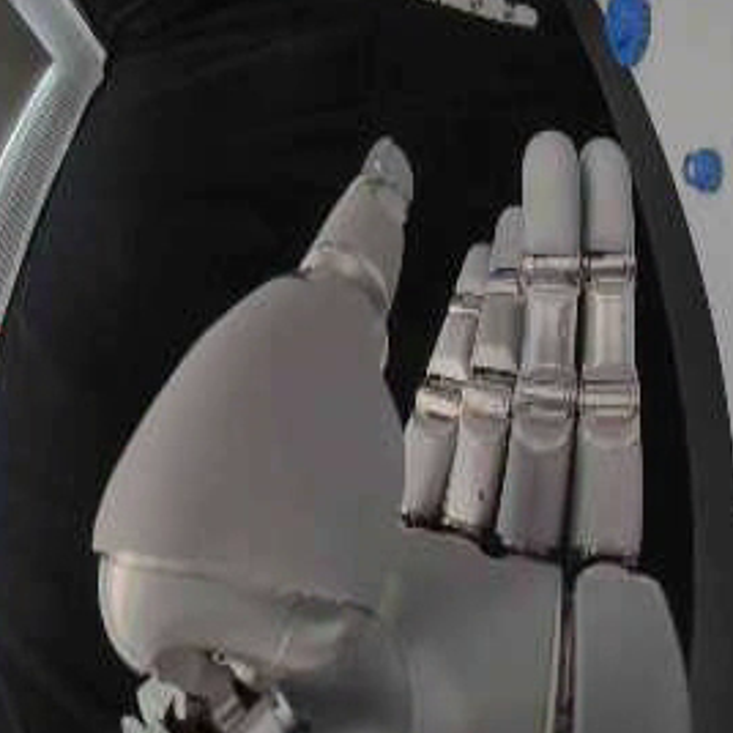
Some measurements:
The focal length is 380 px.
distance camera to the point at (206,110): 90.2 centimetres
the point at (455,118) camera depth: 71.1 centimetres
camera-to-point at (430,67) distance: 76.8 centimetres
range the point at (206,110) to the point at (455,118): 70.4 centimetres
